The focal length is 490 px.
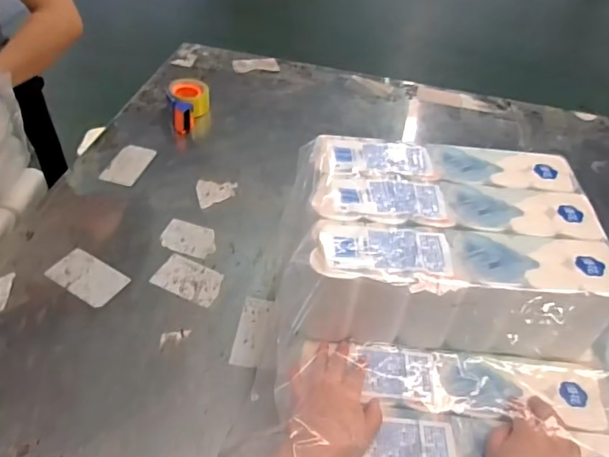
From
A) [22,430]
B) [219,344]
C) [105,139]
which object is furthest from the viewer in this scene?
[105,139]

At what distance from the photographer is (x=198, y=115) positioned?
3.977 feet

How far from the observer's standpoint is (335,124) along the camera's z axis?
120.9cm

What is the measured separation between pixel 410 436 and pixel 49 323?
0.569m

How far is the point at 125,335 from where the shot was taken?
76.5 centimetres

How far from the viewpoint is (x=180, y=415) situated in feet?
2.251

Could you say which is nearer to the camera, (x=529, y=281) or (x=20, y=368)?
(x=529, y=281)

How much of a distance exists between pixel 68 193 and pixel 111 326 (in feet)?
1.137

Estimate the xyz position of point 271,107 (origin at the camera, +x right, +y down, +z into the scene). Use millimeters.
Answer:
(-86, -310, 1269)

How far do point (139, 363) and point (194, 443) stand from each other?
154 millimetres

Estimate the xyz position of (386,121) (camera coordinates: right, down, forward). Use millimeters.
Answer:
(205, -269, 1243)

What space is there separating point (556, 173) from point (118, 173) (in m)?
0.813

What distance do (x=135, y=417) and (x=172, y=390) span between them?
59 mm

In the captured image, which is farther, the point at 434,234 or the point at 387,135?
the point at 387,135

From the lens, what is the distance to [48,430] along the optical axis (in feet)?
2.151

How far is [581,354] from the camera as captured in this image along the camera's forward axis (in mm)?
657

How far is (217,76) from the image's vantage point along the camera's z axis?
51.55 inches

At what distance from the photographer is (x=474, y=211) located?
64.6cm

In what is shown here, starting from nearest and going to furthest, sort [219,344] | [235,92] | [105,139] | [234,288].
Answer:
[219,344]
[234,288]
[105,139]
[235,92]

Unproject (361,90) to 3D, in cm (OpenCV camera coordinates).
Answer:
(15.5, -37.3, 134.0)

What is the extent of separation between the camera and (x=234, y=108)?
4.118 feet

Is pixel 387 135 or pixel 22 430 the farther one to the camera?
pixel 387 135

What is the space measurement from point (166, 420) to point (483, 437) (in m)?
0.412
